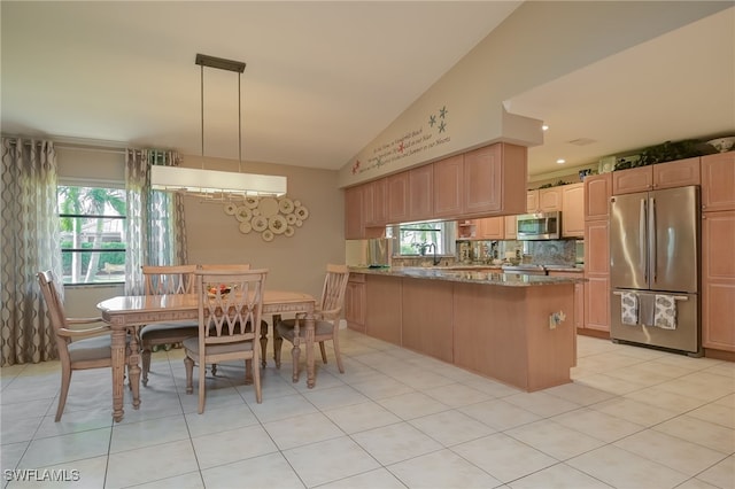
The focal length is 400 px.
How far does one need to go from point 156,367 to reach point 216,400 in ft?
4.41

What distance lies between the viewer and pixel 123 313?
2.78 meters

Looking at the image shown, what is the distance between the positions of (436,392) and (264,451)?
1.52 m

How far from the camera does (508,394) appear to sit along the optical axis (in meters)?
3.23

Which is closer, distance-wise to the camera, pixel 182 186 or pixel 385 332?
pixel 182 186

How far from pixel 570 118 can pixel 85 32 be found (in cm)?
426

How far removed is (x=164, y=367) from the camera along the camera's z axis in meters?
4.09

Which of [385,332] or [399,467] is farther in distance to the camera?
[385,332]

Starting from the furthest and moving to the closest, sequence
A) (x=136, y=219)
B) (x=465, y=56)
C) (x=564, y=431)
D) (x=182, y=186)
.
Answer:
1. (x=136, y=219)
2. (x=465, y=56)
3. (x=182, y=186)
4. (x=564, y=431)

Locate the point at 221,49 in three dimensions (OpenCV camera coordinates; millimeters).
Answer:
(-1232, -1638, 3348)

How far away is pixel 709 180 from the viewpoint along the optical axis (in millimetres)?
4203

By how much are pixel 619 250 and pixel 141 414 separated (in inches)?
206

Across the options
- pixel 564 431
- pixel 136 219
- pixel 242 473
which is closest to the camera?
pixel 242 473

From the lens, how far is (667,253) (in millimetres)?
4418

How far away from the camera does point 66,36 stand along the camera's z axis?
3070 mm

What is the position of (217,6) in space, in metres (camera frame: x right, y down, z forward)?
(-1.09, -1.73, 2.90)

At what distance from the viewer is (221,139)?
4.92 meters

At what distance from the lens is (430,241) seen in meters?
6.72

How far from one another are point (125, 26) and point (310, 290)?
3.92 m

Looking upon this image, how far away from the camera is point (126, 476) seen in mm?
2068

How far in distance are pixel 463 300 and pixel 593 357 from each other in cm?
170

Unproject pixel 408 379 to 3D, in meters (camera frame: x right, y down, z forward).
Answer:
(0.37, 1.23, 3.63)

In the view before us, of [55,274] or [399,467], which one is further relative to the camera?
[55,274]
